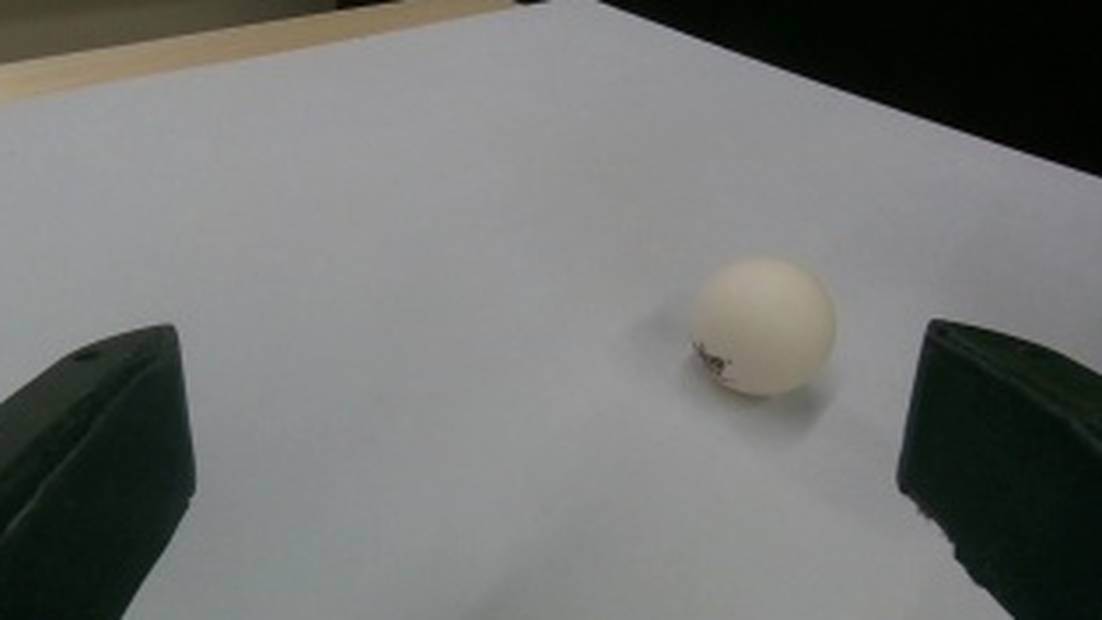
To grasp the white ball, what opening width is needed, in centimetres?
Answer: roughly 3.7cm
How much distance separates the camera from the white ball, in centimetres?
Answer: roughly 20.6cm
